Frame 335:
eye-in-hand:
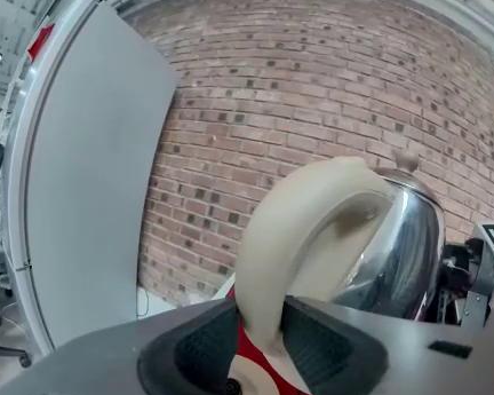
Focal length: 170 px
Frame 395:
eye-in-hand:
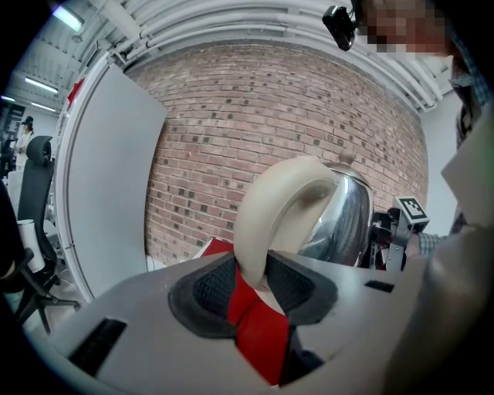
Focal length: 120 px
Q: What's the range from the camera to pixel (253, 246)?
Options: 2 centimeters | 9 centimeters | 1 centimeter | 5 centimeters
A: 9 centimeters
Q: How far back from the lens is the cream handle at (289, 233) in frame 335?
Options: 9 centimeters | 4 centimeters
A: 9 centimeters
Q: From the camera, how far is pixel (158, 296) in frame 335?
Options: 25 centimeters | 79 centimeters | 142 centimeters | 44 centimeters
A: 79 centimeters
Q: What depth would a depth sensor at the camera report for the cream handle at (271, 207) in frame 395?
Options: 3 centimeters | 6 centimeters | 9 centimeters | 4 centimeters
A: 9 centimeters
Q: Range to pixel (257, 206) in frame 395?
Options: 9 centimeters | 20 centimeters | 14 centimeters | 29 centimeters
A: 9 centimeters
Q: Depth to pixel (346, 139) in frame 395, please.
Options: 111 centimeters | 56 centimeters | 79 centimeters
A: 56 centimeters
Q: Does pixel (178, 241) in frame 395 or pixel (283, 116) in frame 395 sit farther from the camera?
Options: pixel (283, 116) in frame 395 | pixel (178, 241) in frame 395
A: pixel (178, 241) in frame 395
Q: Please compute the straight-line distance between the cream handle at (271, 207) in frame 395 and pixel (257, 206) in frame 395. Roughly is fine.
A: 1 centimeter
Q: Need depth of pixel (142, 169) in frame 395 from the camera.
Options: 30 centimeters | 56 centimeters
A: 56 centimeters
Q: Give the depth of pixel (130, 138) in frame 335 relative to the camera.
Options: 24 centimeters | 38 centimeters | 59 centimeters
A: 59 centimeters
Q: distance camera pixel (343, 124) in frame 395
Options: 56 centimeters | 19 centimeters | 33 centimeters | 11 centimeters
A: 56 centimeters
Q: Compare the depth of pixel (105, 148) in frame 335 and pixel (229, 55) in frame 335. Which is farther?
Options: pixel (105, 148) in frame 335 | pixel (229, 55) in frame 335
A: pixel (229, 55) in frame 335
